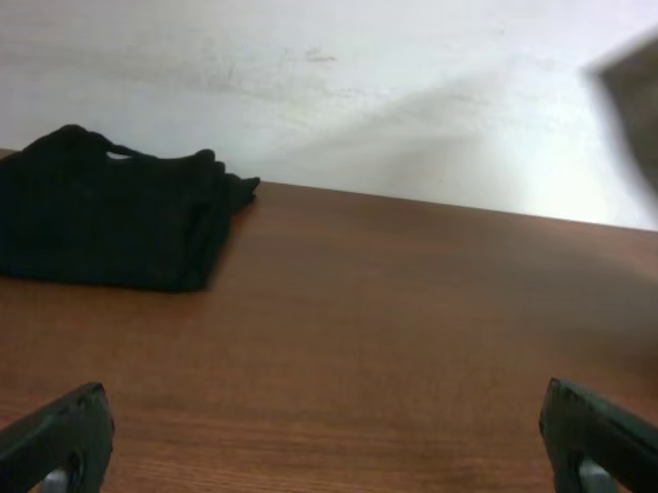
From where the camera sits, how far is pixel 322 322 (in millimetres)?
386

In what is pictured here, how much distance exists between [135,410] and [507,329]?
0.32 metres

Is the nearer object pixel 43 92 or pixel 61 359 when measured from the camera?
pixel 61 359

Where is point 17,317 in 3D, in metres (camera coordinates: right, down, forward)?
(-0.242, 0.055, 0.343)

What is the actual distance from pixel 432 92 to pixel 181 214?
34.1cm

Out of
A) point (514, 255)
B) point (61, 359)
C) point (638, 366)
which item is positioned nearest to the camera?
point (61, 359)

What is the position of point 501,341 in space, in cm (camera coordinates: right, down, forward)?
(15.2, 8.4, 39.1)

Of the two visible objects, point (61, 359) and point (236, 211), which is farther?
point (236, 211)

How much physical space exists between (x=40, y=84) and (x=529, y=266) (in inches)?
25.99

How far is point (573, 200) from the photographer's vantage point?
62.6cm

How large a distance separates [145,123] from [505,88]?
471 mm

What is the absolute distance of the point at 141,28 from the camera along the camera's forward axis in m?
0.54

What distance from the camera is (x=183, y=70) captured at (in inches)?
22.20

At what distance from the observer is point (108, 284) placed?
1.269ft

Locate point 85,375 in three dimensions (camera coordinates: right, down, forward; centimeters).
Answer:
(-16.8, 8.9, 30.5)

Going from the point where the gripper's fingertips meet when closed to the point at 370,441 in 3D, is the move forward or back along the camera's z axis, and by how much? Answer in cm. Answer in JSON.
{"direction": "forward", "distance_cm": 19.4}

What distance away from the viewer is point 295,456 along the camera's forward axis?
0.27 meters

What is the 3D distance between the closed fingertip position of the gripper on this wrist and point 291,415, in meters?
0.22

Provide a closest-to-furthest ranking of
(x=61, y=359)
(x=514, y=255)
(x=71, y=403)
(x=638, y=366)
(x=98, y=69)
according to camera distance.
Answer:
(x=71, y=403) → (x=61, y=359) → (x=638, y=366) → (x=514, y=255) → (x=98, y=69)

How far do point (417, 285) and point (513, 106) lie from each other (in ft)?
0.94

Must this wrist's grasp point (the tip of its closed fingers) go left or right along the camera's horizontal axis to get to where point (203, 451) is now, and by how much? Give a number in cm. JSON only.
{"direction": "left", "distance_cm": 7.6}

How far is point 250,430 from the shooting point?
285mm

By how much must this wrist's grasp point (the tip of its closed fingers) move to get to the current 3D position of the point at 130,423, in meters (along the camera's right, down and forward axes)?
(-0.124, 0.078, 0.183)

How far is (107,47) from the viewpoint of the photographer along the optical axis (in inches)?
21.85

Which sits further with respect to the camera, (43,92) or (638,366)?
(43,92)

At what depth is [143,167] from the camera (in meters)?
0.55

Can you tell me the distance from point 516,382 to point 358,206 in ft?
1.03
